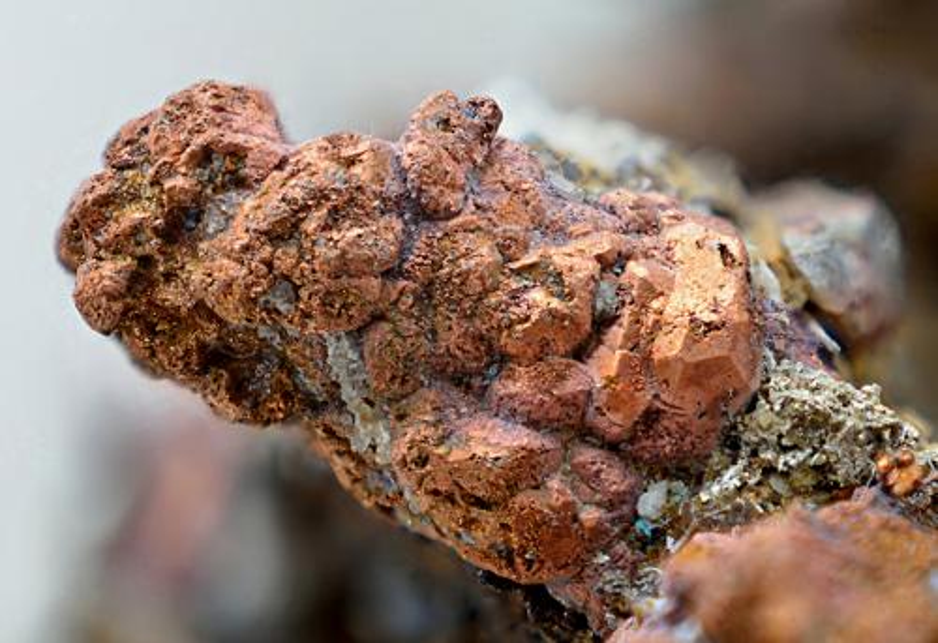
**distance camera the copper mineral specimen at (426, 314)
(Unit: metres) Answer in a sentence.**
As far as I can tell, the copper mineral specimen at (426, 314) is 0.042 meters from the camera.

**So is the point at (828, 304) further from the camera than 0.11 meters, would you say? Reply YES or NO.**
NO.

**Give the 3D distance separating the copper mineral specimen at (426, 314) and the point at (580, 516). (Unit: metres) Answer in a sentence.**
As the crow flies, the copper mineral specimen at (426, 314) to the point at (580, 516) is 0.007 meters.

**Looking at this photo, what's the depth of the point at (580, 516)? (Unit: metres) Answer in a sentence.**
From the viewpoint of this photo, the point at (580, 516) is 0.041 meters away.

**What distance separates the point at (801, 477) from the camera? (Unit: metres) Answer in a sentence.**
The distance between the lens and the point at (801, 477) is 0.041 meters.

